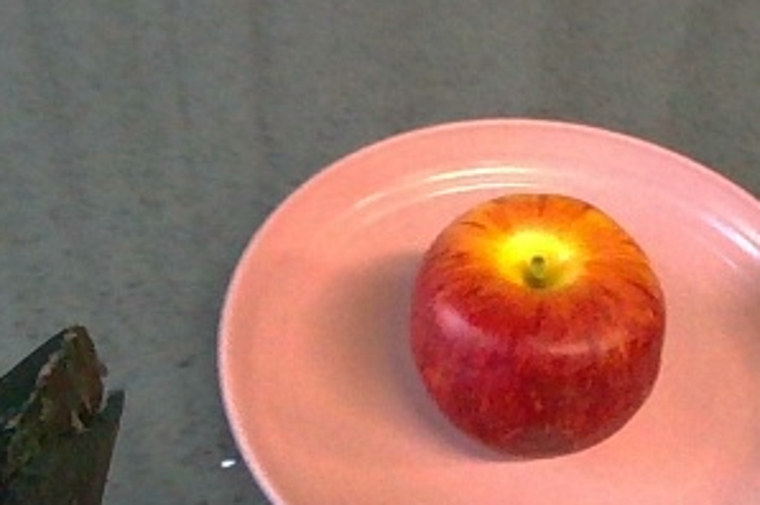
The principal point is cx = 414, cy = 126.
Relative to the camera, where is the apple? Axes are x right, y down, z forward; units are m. (0.032, 0.050, 0.258)
